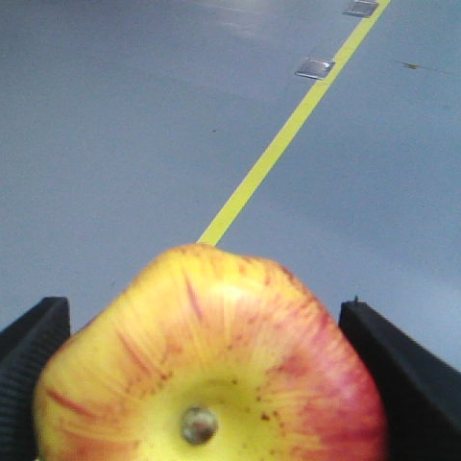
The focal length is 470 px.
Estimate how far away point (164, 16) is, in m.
2.252
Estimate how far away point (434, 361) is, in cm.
9.3
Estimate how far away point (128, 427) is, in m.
0.087
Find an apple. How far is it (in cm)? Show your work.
Pixel: (215, 360)
Endpoints: (57, 352), (354, 352)
Apparent span = 354 - 57 = 297 px
Real span ~ 6.0 cm
Depth = focal length * real span / apparent span = 470 * 6.0 / 297 = 9.5 cm
